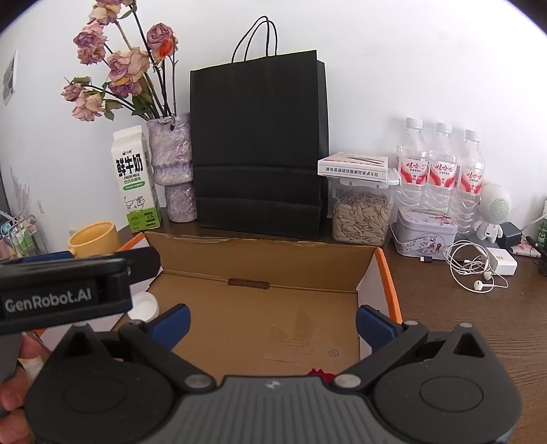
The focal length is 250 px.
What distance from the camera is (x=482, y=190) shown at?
0.374m

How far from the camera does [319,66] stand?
32.1cm

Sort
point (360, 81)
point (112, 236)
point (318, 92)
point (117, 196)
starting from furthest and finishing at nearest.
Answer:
point (117, 196) → point (360, 81) → point (112, 236) → point (318, 92)

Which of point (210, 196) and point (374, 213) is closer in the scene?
point (374, 213)

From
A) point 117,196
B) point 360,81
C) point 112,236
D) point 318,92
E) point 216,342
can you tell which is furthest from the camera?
point 117,196

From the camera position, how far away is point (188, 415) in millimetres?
42

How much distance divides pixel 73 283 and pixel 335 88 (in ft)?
1.676

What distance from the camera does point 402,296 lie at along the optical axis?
30.7cm

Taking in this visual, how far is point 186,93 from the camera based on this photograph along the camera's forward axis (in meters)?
0.501

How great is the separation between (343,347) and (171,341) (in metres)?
0.196

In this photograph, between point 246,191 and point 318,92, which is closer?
point 318,92

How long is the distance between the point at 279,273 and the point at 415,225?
23.5 centimetres

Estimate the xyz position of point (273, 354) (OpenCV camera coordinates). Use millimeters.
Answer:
(-1, 110, 244)

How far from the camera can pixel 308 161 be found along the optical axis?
1.290 ft

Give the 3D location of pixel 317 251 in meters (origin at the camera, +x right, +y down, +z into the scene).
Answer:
(0.051, 0.006, 0.302)

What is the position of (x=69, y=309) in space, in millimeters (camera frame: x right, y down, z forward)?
(-67, 20, 61)

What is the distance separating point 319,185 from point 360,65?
26.6 cm

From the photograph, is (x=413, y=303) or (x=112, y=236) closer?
(x=413, y=303)

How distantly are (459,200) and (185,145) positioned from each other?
0.555 metres

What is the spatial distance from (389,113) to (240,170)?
0.309m

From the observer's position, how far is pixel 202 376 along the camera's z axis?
58mm

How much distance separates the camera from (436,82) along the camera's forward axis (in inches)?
13.28

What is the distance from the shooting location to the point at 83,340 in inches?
2.60
